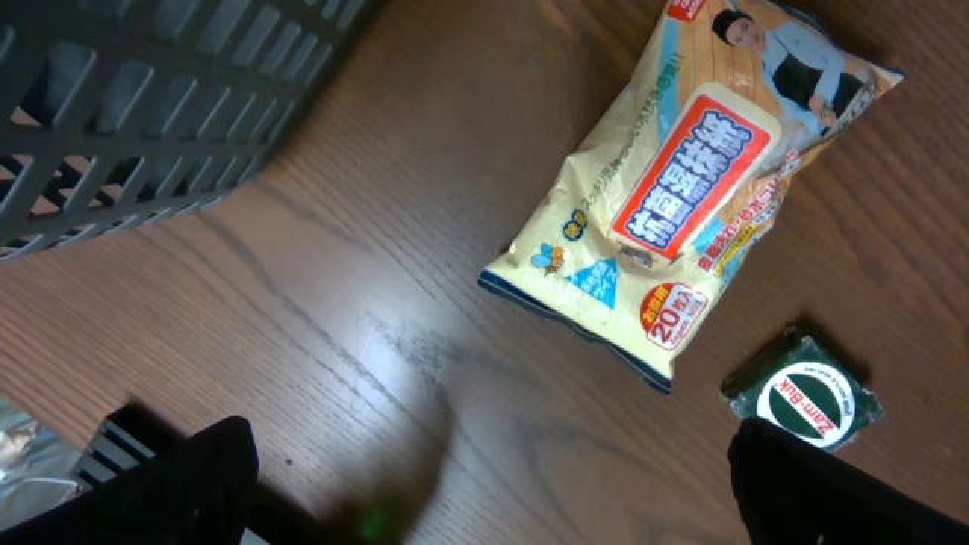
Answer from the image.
Q: What two moves in the plane normal to the approach direction would put the TCP in line with the packet seen at (x=742, y=97)?
A: Right: 12.7 cm; up: 4.4 cm
Q: What's the distance from the claw tips to the green pack seen at (x=795, y=388)?
A: 27.3 cm
Q: Please estimate how far the packet seen at (x=742, y=97) lies ahead of the gripper tips along its pointing axis.
A: 18.5 cm
